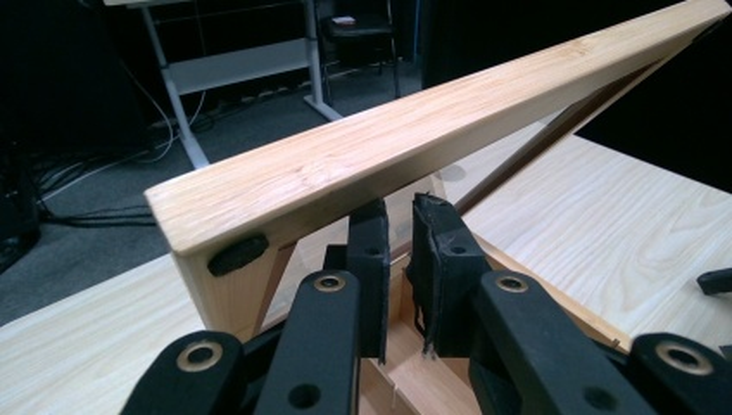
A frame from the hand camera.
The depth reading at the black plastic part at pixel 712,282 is 14 in.
